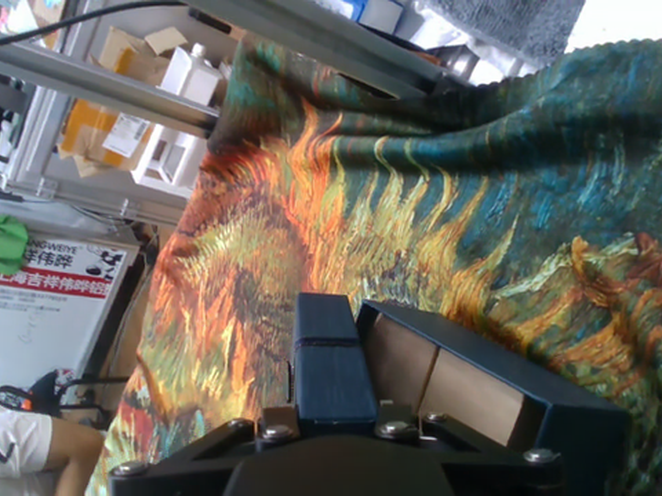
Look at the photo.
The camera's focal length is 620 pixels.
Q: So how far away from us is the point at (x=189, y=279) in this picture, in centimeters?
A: Roughly 76.4 centimeters
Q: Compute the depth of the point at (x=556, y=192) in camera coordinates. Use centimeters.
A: Roughly 38.3 centimeters
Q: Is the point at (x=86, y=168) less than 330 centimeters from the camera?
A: Yes
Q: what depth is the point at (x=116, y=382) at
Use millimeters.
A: Roughly 3234 millimeters
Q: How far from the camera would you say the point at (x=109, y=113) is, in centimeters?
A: Roughly 162.5 centimeters
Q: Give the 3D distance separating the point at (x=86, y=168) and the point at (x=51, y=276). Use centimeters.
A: Roughly 136.8 centimeters
